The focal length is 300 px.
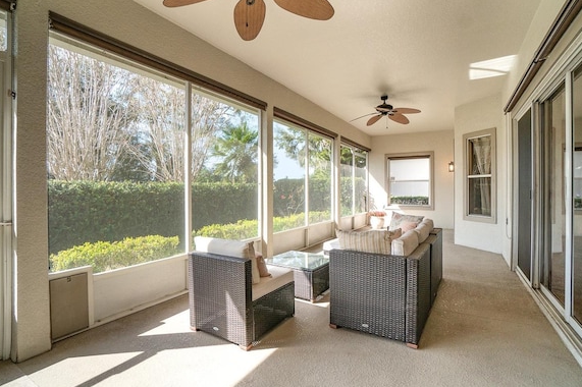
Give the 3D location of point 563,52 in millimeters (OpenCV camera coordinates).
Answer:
(2192, -1138, 2342)

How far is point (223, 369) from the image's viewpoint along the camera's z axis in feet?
6.72

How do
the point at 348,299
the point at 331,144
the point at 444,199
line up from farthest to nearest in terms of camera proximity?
the point at 444,199 > the point at 331,144 > the point at 348,299

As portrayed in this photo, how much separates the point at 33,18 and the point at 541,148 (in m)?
4.86

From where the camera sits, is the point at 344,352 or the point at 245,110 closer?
the point at 344,352

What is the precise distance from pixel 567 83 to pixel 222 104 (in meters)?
3.65

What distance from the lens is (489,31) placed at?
3.26 meters

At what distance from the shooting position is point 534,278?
11.2 feet

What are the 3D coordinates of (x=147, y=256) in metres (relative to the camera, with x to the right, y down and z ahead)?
(-1.54, 0.67, 3.19)

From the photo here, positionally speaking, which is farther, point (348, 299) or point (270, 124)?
point (270, 124)

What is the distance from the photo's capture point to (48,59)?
7.85 feet

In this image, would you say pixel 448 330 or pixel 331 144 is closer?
pixel 448 330

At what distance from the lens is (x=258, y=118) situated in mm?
4752

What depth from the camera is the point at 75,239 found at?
8.62 ft

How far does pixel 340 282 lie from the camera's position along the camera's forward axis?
257 cm

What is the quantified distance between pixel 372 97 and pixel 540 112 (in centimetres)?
296

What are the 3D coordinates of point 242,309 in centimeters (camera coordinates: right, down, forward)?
(-38, 89, 229)

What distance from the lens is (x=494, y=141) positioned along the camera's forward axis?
5.50 metres

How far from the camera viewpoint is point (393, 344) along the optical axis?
7.65 ft

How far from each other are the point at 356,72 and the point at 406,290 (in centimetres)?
346

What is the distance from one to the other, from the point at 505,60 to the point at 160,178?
474cm

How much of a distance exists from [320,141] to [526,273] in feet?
14.7

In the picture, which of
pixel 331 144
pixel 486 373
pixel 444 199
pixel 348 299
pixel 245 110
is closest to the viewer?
pixel 486 373
